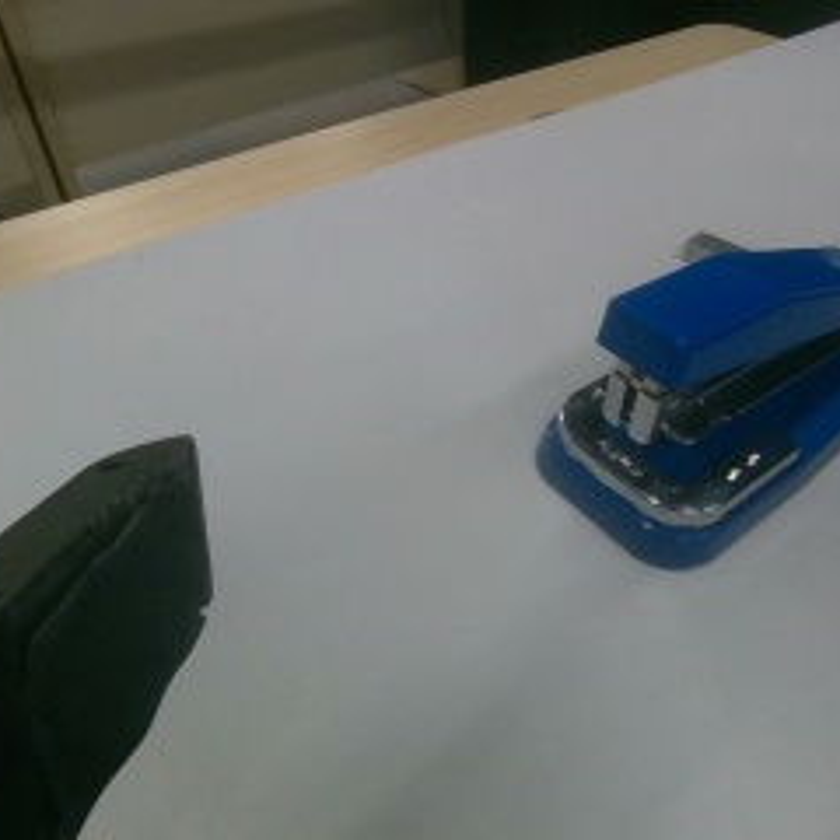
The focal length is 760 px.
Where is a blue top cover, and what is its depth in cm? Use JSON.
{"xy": [747, 306], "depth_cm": 17.7}
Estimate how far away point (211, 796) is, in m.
0.148
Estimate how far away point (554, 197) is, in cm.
33.0
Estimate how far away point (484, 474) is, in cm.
21.1
